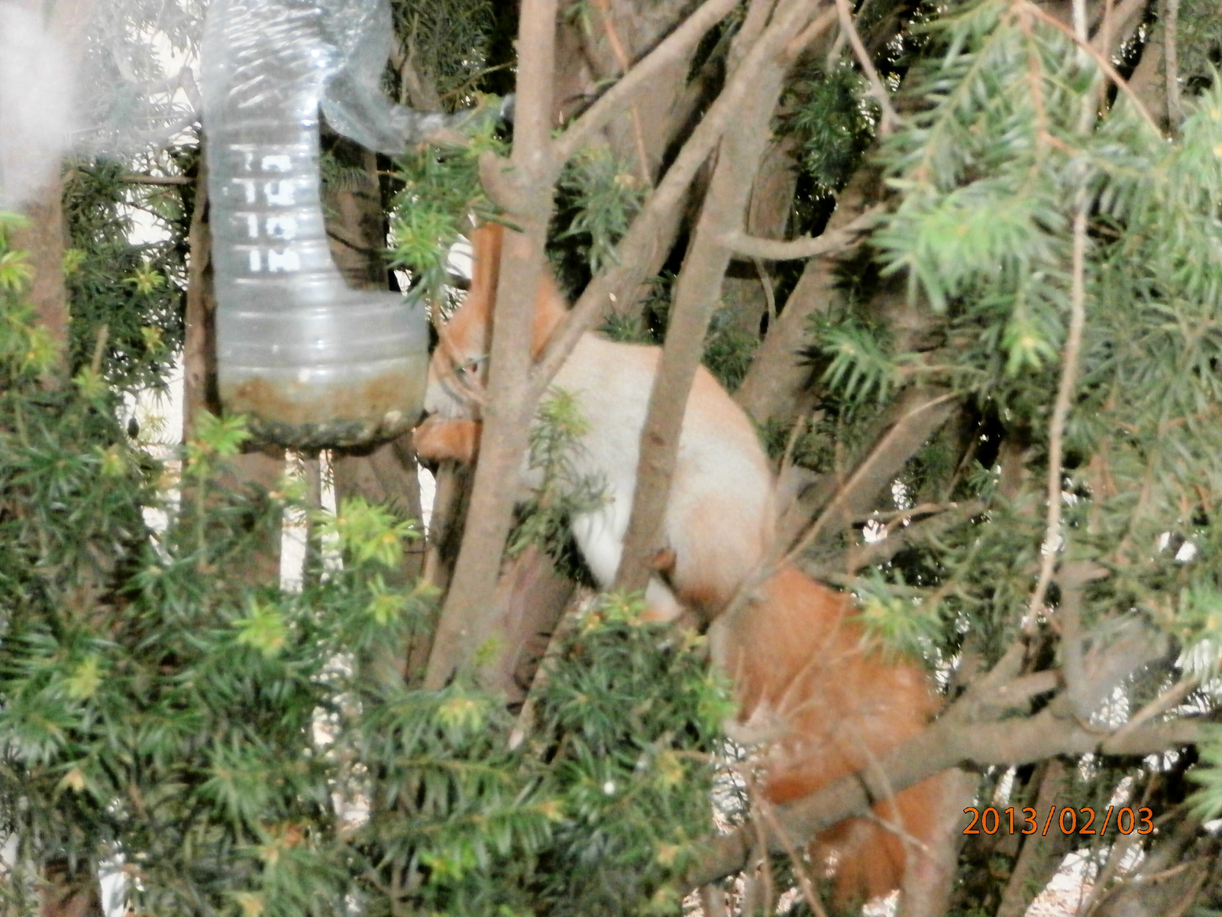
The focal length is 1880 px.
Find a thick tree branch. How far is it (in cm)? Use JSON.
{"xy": [942, 756], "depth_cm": 101.1}
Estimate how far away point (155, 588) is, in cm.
90.9
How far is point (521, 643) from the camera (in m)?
1.210
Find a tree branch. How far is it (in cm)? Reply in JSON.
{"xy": [1063, 407], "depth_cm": 84.9}
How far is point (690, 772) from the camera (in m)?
0.970
